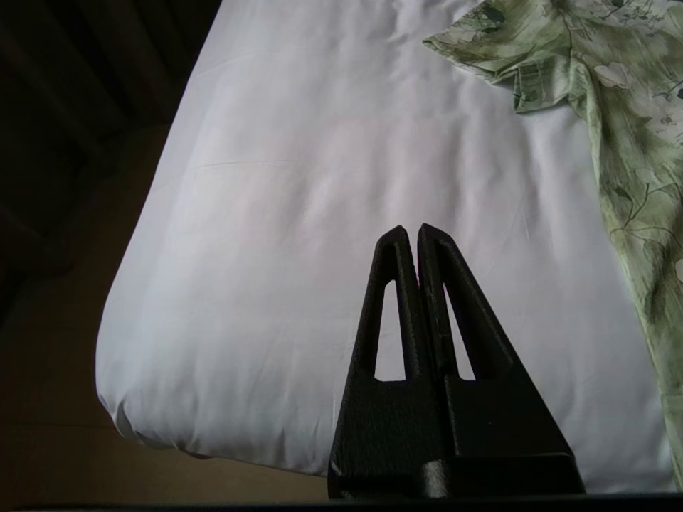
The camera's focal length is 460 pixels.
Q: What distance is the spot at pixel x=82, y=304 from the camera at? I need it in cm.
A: It's 113.0 cm away.
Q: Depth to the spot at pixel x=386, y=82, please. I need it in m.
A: Roughly 0.469 m.
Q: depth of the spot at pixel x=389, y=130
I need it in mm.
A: I'd say 425 mm.
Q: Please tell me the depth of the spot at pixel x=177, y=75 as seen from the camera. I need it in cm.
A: About 160.9 cm.
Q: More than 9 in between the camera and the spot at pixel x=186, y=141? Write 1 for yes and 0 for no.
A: 1
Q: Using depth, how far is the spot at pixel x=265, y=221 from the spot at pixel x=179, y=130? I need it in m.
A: I get 0.140 m.
